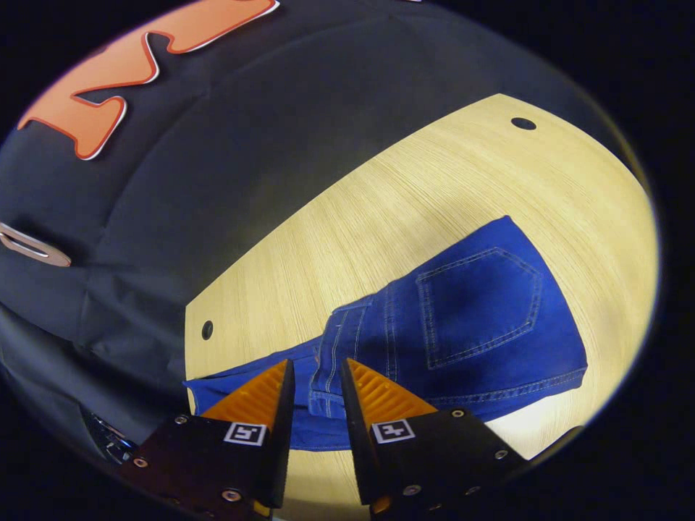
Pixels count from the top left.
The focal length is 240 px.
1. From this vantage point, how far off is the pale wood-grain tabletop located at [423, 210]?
33.4cm
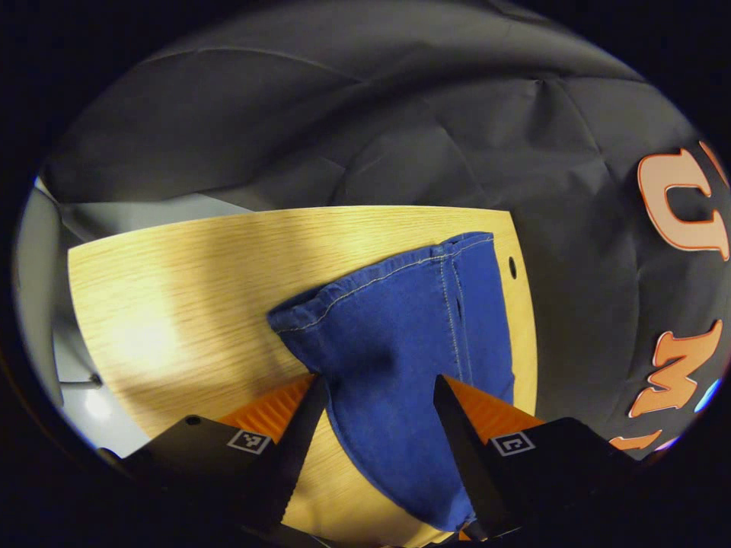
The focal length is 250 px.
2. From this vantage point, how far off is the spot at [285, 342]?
14.0cm
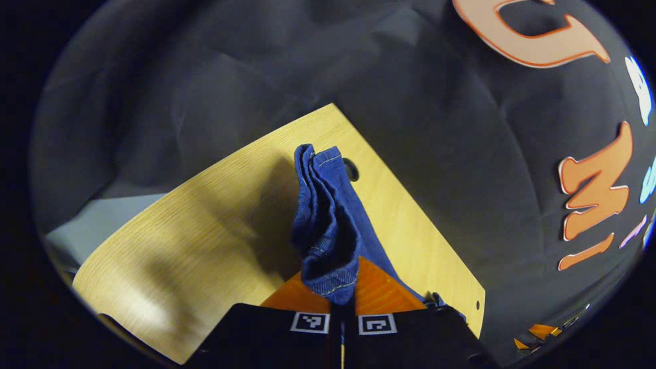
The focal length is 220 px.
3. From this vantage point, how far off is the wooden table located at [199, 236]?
19.4cm
